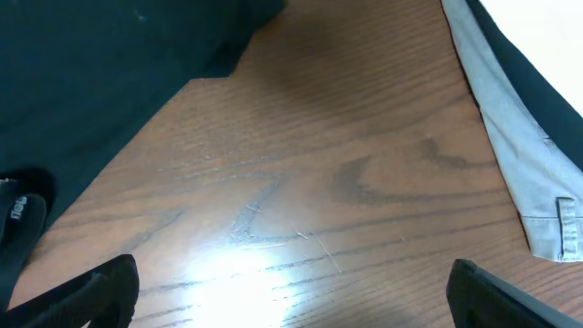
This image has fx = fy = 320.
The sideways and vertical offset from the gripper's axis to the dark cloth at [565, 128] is 20.1 cm right and 0.1 cm up.
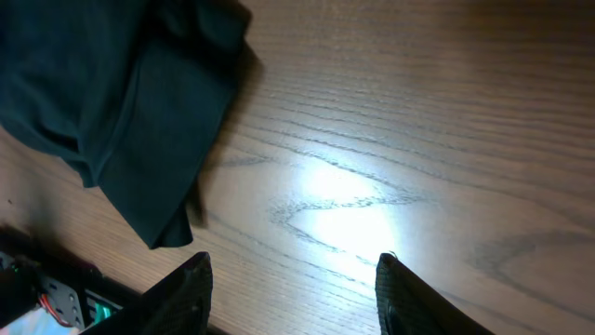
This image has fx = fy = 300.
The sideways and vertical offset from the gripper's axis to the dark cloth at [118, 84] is 11.8 cm left and 3.8 cm up.
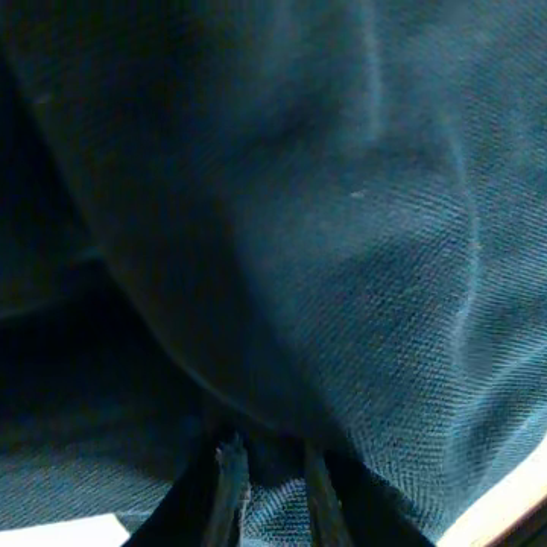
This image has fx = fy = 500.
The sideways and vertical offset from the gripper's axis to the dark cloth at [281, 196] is 0.2 cm right and 4.2 cm up.
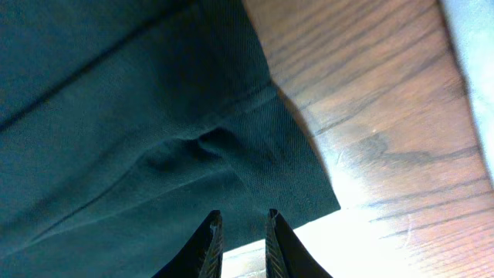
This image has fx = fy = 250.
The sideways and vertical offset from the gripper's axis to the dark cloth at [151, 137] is 5.1 cm left and 1.4 cm up.
